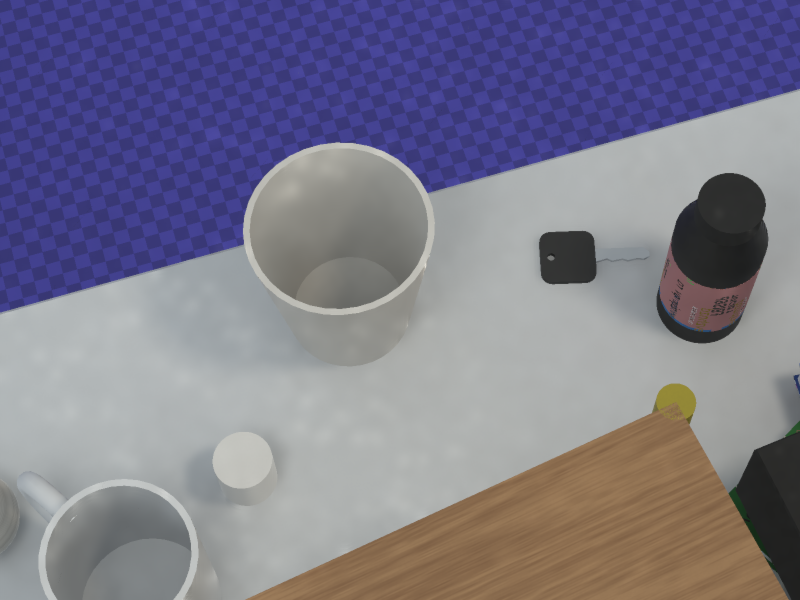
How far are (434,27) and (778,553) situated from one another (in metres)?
0.983

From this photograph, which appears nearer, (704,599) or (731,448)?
(704,599)

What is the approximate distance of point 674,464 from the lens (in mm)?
626

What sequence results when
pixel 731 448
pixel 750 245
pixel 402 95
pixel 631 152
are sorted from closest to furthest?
pixel 750 245 → pixel 731 448 → pixel 631 152 → pixel 402 95

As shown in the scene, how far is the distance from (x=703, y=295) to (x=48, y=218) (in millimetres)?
919

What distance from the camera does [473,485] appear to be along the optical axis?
853 millimetres

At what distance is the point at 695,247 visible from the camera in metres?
0.804

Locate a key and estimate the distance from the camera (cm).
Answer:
[578,256], 89.7 cm

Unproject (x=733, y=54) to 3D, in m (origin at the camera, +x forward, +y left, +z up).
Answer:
(1.671, -0.313, 0.230)

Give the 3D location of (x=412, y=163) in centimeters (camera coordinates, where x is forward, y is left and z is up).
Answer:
(163.3, -1.1, 12.5)

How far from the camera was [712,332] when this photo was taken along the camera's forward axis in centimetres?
86.7

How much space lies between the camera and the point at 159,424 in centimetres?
86.9

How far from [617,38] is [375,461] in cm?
91.1

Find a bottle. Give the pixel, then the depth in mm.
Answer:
[713,259], 802 mm

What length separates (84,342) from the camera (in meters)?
0.888

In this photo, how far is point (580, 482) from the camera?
2.048ft

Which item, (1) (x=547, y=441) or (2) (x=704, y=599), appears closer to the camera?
(2) (x=704, y=599)

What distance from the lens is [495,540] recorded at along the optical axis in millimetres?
617

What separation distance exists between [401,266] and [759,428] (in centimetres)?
19.1
